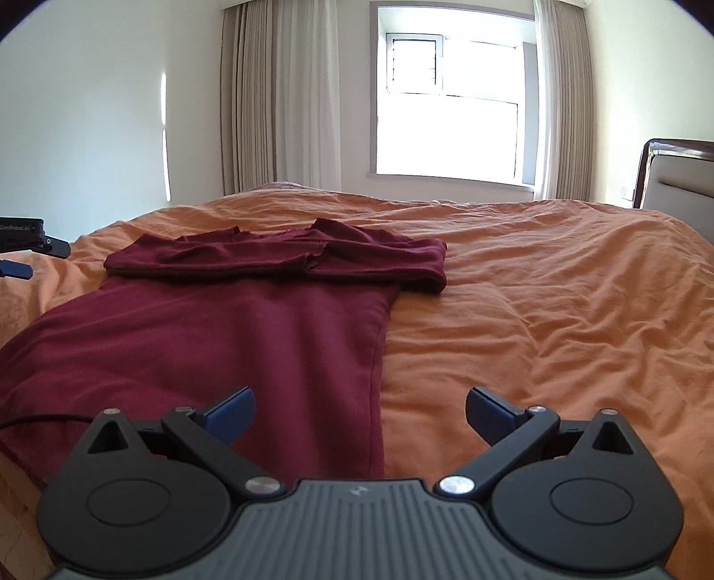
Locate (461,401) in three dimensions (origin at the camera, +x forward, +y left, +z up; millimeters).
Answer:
(196, -63, -59)

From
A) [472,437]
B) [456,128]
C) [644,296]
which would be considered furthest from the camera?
[456,128]

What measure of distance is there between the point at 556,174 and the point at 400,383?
8.808 feet

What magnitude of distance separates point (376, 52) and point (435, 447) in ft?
9.700

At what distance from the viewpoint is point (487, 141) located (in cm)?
271.2

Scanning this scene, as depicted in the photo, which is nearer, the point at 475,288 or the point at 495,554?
the point at 495,554

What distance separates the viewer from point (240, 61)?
2.183 metres

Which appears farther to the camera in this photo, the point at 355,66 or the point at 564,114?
the point at 355,66

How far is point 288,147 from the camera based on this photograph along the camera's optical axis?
8.310ft

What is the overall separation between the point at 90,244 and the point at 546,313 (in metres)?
0.766

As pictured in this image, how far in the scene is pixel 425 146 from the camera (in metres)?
2.821

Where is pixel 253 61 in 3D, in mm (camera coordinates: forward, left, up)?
(2183, 941, 2158)

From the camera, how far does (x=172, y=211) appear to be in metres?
0.711

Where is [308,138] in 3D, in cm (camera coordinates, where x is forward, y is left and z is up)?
(246.0, 43.2, 140.4)

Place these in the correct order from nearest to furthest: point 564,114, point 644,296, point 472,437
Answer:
point 472,437 → point 644,296 → point 564,114

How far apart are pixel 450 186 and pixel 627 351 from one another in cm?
260.2

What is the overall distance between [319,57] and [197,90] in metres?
1.041

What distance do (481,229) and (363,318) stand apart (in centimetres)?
39.6

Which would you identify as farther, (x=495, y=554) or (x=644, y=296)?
(x=644, y=296)

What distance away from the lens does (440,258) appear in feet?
1.269

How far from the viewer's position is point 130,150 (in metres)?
1.558

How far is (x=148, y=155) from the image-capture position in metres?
1.727

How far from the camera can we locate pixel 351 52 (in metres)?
2.164
